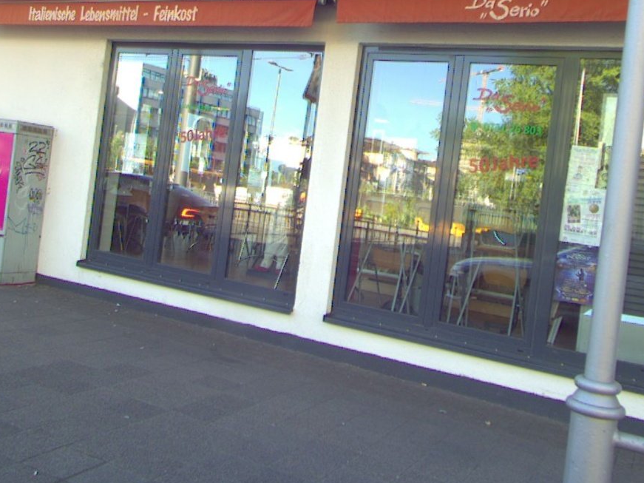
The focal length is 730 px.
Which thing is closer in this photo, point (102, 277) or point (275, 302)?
point (275, 302)

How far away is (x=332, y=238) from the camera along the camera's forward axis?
6.49 m

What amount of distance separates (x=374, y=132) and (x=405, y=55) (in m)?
0.77

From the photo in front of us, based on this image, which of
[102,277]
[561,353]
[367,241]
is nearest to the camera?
[561,353]

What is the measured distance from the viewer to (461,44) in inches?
235

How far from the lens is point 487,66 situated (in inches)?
237

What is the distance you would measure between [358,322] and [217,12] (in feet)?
9.81

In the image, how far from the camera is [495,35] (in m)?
5.85

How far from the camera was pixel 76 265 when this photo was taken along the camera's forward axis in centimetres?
789

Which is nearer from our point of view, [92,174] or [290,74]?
[92,174]

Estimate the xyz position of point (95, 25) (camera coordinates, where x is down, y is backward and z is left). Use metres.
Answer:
(-2.12, -7.25, 2.33)

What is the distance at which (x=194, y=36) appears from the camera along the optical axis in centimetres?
715

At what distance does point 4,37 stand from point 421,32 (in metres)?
5.25

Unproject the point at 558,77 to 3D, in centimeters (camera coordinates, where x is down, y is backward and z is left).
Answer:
(-123, -566, -183)

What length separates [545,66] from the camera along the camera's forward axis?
5.73m

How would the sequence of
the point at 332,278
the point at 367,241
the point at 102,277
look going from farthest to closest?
1. the point at 102,277
2. the point at 367,241
3. the point at 332,278

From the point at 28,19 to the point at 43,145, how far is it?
132cm

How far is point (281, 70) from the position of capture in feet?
47.5

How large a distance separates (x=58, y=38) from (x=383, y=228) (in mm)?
4241

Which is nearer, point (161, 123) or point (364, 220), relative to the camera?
point (364, 220)

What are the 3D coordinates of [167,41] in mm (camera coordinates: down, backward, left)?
(-1970, -7328, 1593)

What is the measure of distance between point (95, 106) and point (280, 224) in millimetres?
2446

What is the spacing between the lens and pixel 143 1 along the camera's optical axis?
6.94 meters
